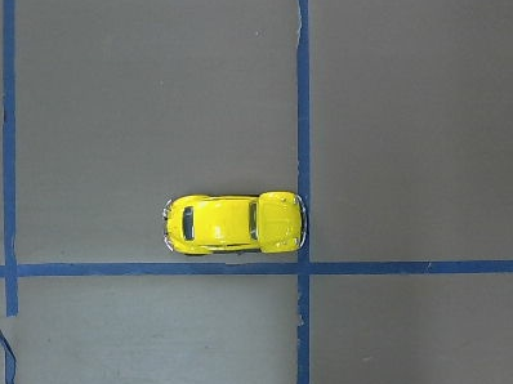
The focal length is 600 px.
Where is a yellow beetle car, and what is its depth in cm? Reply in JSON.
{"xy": [201, 223], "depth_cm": 44.9}
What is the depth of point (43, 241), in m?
0.49
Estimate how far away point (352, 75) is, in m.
0.48
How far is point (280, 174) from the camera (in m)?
0.48
